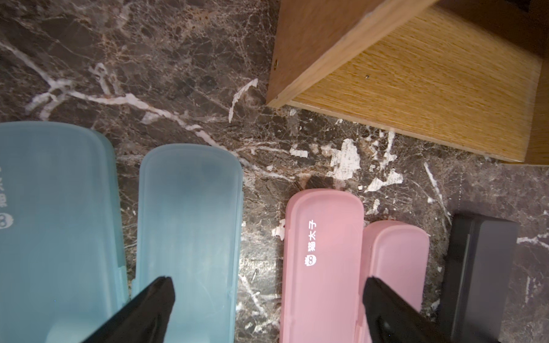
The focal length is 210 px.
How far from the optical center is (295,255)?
0.179 m

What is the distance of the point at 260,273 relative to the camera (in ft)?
0.629

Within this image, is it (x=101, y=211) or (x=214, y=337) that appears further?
(x=214, y=337)

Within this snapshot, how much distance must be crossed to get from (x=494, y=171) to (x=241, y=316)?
347mm

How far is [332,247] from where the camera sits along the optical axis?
18.9 centimetres

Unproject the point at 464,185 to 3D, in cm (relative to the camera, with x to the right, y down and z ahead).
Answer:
(23.3, 1.6, 26.0)

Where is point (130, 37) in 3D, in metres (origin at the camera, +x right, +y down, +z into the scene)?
(-0.106, -0.093, 0.148)

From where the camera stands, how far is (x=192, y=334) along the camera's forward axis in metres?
0.160

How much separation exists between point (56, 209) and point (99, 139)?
5.0cm

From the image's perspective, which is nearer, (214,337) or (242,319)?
(214,337)

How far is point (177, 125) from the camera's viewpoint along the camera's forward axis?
0.162 m

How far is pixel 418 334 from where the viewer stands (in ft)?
0.217

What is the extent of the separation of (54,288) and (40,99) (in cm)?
12.1

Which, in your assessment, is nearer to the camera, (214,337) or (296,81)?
(296,81)

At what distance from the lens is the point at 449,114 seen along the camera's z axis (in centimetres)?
21.4

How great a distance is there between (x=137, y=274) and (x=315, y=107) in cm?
18.1

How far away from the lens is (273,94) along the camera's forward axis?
160 mm

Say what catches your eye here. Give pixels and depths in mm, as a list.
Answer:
- teal case [190,217]: 155 mm
- pink case [323,259]: 187 mm
